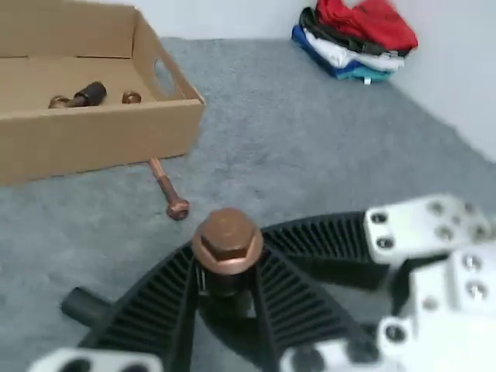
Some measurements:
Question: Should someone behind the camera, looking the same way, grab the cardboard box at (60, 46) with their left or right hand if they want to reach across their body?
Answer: right

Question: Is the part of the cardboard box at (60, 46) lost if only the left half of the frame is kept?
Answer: no

